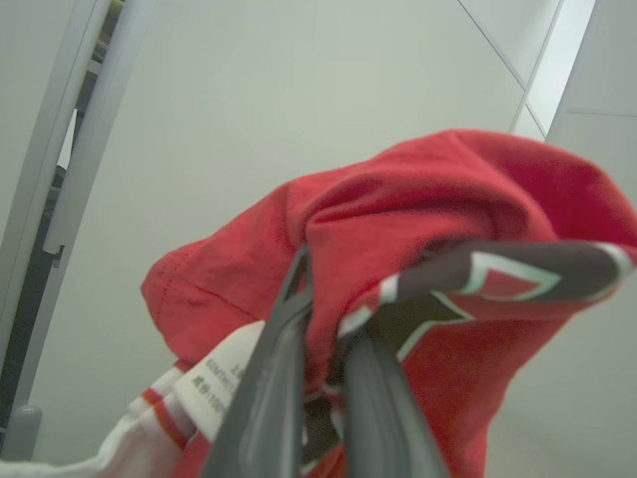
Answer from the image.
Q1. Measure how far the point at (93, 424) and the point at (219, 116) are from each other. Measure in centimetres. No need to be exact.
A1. 57 cm

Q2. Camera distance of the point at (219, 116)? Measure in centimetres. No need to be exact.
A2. 52 cm

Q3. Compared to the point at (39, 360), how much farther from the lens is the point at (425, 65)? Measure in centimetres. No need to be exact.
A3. 28 cm

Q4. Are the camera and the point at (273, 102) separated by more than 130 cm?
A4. No

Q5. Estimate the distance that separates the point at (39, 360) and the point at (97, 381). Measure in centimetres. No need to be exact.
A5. 10 cm

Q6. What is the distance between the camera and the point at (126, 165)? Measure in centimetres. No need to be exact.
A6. 46 cm

